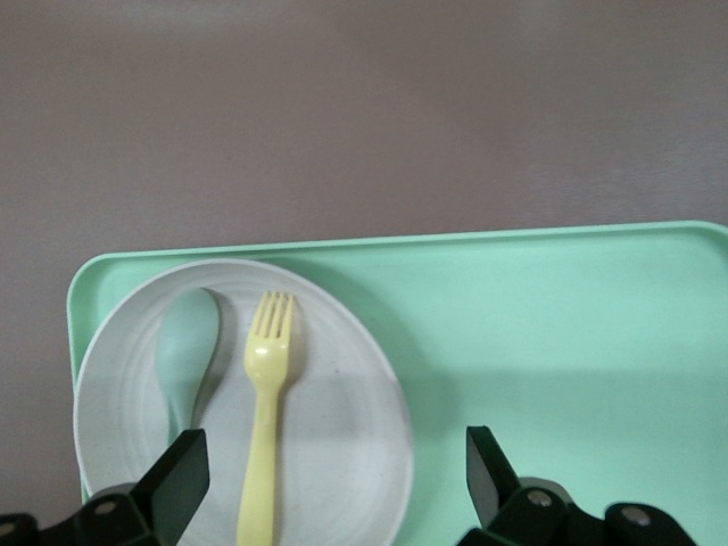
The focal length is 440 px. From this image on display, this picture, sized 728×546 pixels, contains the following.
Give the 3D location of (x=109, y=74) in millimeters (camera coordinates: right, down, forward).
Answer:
(-160, -125, 271)

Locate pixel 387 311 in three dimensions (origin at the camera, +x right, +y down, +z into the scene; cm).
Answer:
(1.1, 2.0, 24.1)

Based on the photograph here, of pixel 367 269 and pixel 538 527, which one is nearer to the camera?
pixel 538 527

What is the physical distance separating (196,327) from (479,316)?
15.3 cm

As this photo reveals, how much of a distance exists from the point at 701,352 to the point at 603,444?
6.5cm

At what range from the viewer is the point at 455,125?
0.762ft

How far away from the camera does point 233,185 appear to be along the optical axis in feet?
0.85

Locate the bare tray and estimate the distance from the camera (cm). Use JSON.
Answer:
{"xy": [569, 364], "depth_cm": 22.4}

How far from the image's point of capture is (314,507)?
248 millimetres

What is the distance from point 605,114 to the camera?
0.22 meters

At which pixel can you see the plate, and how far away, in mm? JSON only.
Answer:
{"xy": [341, 431], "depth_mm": 243}

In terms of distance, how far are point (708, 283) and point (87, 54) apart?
1.227 feet

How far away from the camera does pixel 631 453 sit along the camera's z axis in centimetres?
22.0

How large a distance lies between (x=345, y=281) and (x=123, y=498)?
0.508 ft

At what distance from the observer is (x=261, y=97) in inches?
9.96

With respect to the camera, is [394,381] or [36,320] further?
[36,320]

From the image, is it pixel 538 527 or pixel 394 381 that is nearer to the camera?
pixel 538 527

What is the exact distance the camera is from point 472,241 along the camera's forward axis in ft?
0.75

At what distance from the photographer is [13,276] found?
294 millimetres
